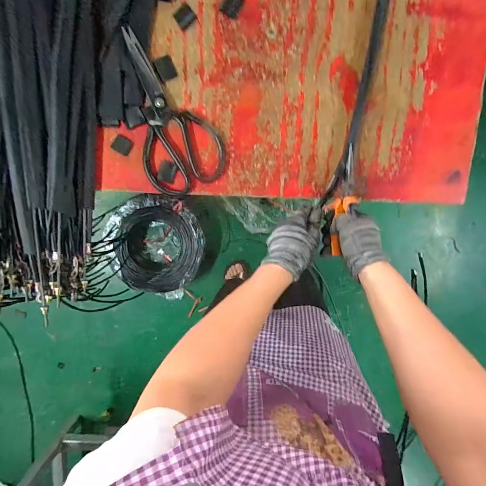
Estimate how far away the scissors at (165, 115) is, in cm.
42.2
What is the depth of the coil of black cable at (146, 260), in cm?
116.7
